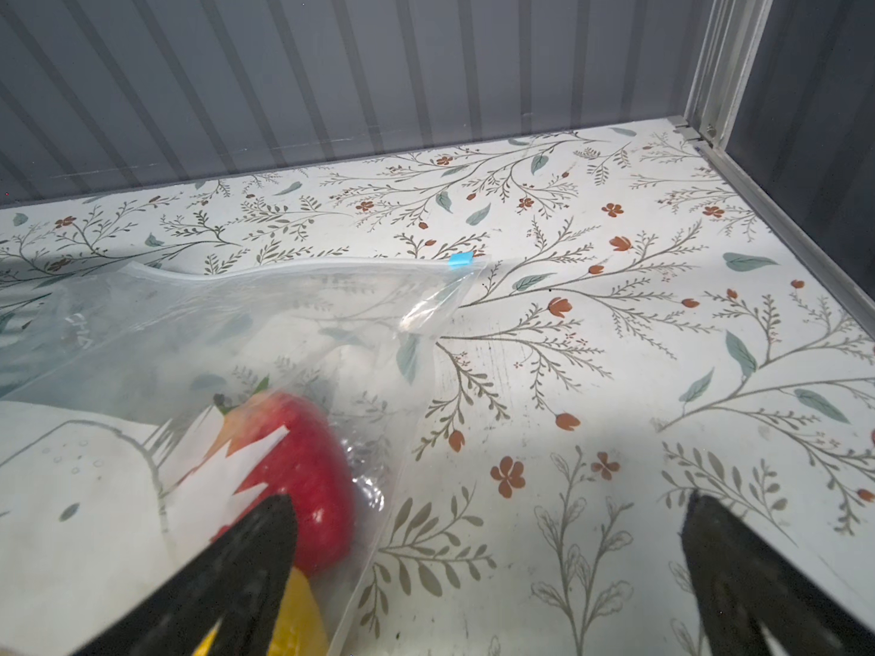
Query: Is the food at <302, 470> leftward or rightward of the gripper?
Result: left
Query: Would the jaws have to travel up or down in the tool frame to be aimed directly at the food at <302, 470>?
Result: down
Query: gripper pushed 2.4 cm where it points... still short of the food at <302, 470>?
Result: yes
